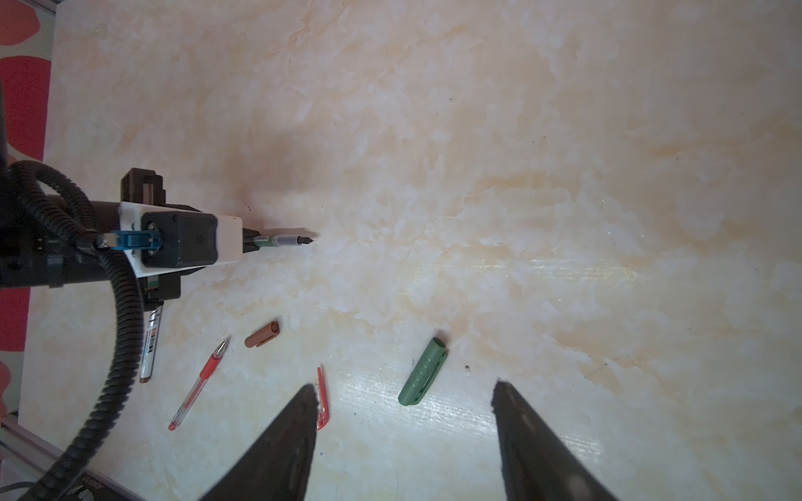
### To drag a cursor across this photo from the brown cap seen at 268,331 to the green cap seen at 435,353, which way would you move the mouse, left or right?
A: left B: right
B

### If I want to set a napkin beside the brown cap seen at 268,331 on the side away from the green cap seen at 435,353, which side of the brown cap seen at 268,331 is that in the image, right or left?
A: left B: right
A

